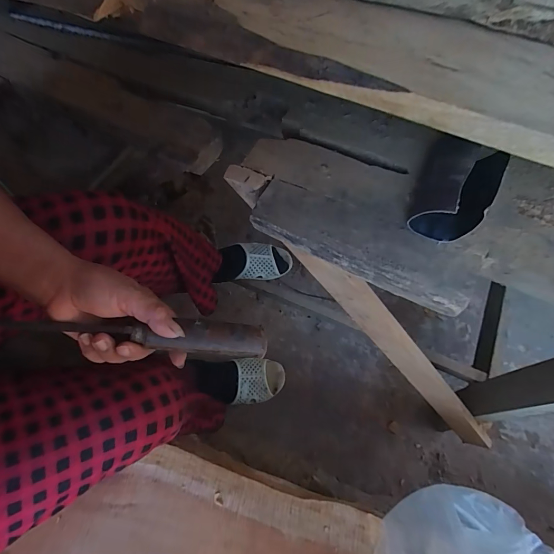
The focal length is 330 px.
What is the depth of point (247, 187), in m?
0.332
